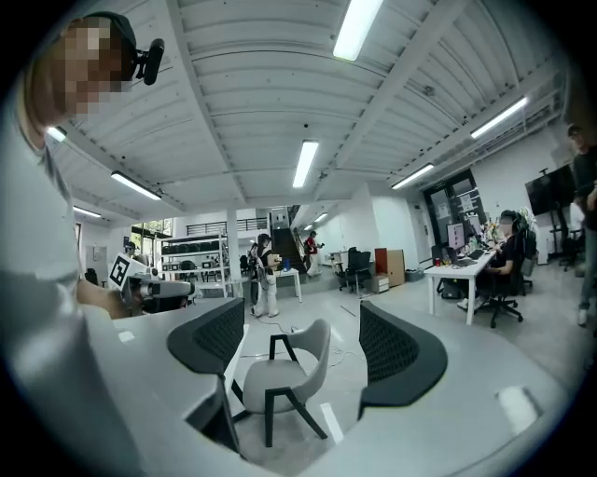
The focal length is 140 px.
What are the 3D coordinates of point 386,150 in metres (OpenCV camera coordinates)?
(1.752, -1.655, 2.296)

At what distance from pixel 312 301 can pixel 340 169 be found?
298.3 centimetres

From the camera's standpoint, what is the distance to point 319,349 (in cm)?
65.9

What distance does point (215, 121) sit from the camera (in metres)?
1.354

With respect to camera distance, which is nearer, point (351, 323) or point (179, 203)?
point (351, 323)

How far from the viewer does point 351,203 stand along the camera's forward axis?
4310 millimetres

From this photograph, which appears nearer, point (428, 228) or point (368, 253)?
point (368, 253)

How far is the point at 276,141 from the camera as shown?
193.8 cm

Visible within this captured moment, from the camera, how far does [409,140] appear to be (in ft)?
6.368

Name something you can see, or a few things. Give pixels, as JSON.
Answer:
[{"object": "grey chair", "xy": [276, 374]}]

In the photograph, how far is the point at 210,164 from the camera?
214.6 centimetres

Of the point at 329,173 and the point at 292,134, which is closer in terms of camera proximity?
the point at 292,134

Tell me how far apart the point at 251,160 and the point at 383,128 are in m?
2.319

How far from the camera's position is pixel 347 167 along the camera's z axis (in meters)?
2.889

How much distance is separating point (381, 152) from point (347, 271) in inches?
108.72

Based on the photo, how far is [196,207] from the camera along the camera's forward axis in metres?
3.590

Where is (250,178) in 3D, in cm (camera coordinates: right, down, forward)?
(-105.2, -121.0, 288.7)

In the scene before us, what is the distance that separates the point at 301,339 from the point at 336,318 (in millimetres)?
1624
